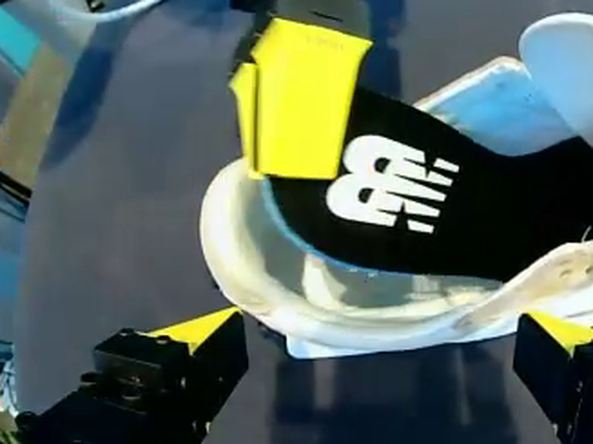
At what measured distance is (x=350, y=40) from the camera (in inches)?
3.44

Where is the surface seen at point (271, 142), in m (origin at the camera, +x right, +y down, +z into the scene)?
(-0.007, -0.020, 0.097)

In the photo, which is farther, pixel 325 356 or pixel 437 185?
pixel 325 356

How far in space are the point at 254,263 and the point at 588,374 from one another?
0.10 meters

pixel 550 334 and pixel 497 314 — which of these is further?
pixel 497 314

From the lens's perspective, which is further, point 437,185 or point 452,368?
point 452,368

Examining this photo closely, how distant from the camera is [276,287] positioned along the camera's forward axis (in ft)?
0.41

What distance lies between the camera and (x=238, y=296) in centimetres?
12.0

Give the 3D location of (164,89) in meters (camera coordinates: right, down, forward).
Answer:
(-0.118, -0.107, 0.300)

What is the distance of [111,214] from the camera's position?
0.901ft

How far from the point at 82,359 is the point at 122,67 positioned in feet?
0.86

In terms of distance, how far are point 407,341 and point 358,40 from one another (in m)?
0.10

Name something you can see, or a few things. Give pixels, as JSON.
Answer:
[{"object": "black insole", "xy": [448, 207]}]

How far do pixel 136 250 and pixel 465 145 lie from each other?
226 millimetres

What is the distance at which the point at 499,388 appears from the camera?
6.90 inches

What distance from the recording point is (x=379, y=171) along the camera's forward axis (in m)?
0.12

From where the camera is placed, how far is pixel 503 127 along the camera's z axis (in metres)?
0.13

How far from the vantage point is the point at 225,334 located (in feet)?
0.33
